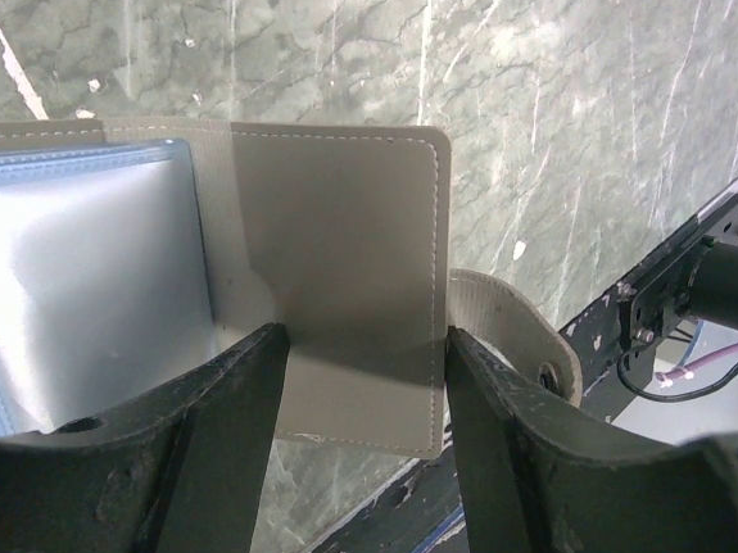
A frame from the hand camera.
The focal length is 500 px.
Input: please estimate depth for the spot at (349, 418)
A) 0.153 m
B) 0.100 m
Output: A
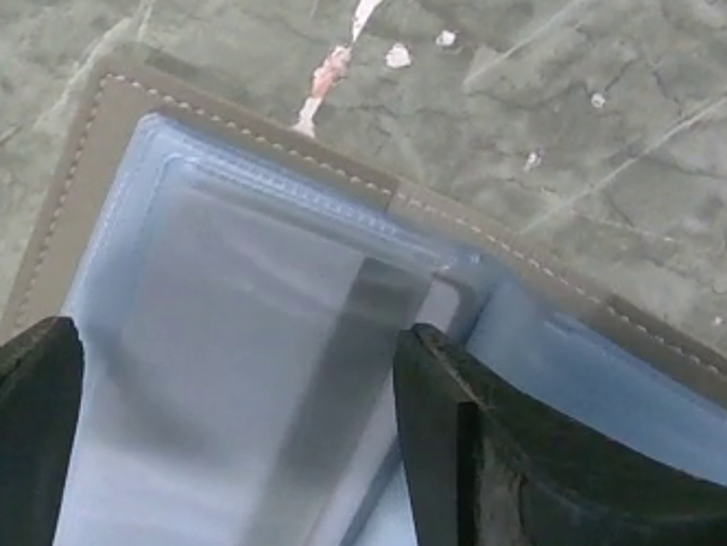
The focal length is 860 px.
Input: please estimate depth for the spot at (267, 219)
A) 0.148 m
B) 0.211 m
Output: A
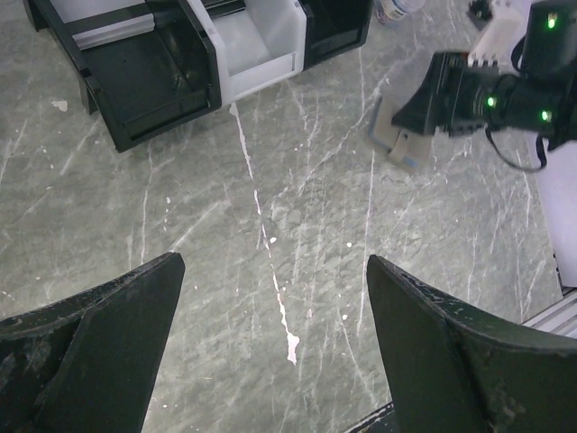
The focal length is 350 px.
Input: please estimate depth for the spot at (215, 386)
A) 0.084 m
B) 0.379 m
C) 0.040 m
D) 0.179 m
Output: B
